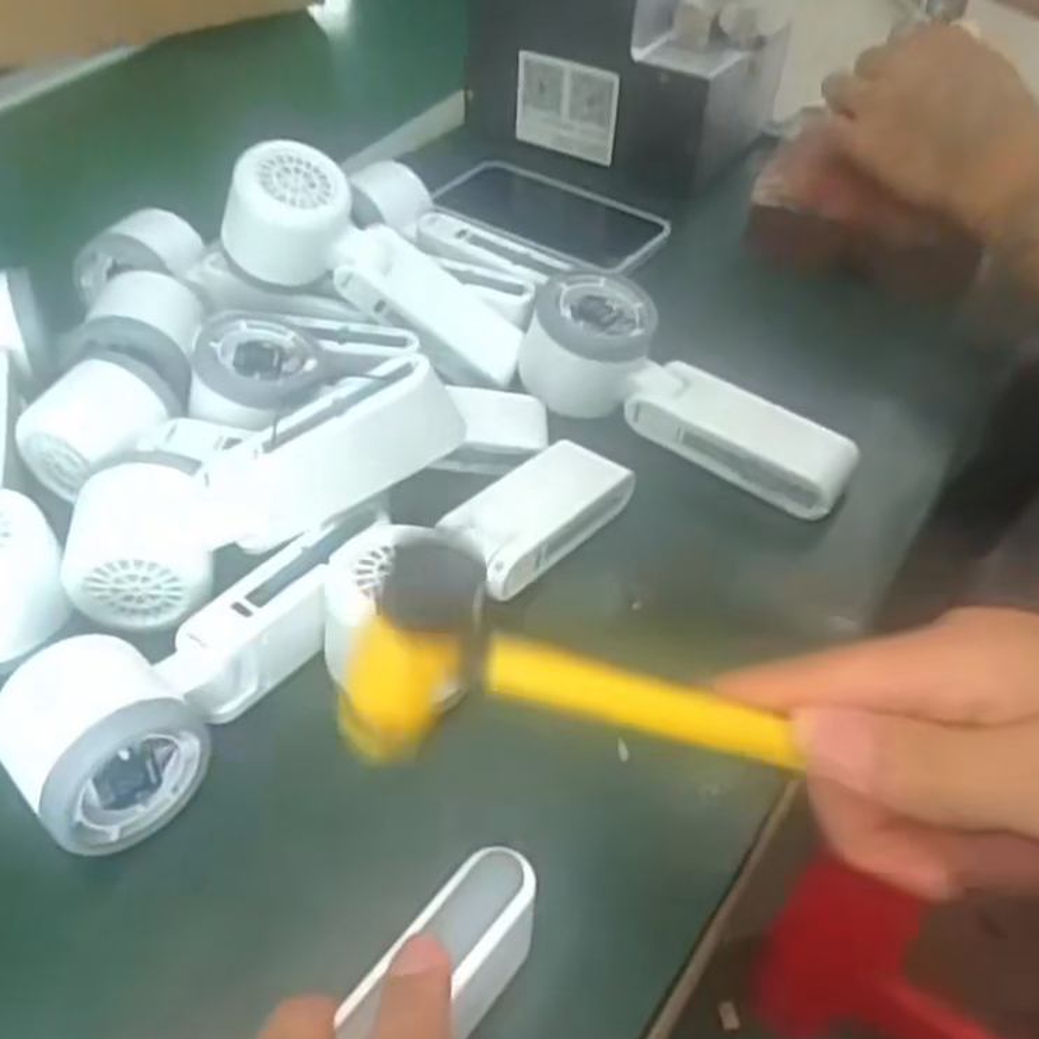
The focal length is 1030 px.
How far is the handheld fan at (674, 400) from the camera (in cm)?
48.9
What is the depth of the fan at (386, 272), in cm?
51.7
